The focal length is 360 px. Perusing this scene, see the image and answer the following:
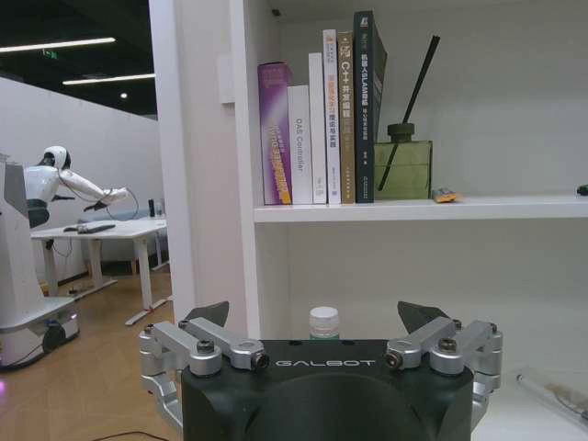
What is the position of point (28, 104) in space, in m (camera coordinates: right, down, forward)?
(-2.603, -1.183, 3.476)

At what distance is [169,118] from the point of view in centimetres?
72.7

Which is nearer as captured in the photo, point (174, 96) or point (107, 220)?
point (174, 96)

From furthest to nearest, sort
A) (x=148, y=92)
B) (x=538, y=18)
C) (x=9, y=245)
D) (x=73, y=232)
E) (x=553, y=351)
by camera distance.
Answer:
(x=148, y=92)
(x=73, y=232)
(x=9, y=245)
(x=553, y=351)
(x=538, y=18)

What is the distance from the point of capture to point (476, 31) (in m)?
0.617

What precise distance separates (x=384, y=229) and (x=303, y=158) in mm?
254

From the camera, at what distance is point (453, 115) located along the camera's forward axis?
0.643 metres

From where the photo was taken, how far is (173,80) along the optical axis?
2.343 feet

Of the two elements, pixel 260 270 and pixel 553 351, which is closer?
pixel 260 270

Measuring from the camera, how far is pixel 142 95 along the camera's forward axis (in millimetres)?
5468

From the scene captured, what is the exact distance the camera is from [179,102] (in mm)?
718

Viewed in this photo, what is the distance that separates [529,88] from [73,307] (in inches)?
115.44

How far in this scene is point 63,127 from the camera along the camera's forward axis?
3.865 metres

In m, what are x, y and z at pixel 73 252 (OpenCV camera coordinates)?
(-2.449, 0.288, 3.954)

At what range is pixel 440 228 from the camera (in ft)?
2.206

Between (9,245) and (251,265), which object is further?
(9,245)

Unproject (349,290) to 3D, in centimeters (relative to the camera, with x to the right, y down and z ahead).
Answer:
(10.6, 12.8, 71.7)

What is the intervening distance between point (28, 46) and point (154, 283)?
13.154ft

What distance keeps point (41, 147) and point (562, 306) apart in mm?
4330

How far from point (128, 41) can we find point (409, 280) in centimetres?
562.7

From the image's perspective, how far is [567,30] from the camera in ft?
1.960

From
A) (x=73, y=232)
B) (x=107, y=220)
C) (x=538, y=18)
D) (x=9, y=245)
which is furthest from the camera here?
(x=107, y=220)

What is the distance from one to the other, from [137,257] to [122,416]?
8.625ft
